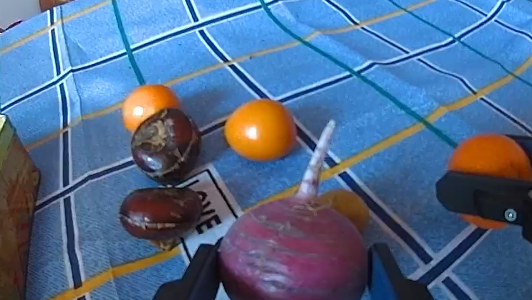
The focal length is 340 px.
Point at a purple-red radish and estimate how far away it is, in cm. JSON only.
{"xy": [291, 258], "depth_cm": 9.6}
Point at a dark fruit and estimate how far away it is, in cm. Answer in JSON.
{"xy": [165, 145], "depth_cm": 17.8}
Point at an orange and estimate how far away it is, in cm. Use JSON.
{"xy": [497, 155], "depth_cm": 13.3}
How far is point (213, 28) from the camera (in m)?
0.33
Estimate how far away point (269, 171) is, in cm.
19.2
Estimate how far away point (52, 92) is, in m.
0.26
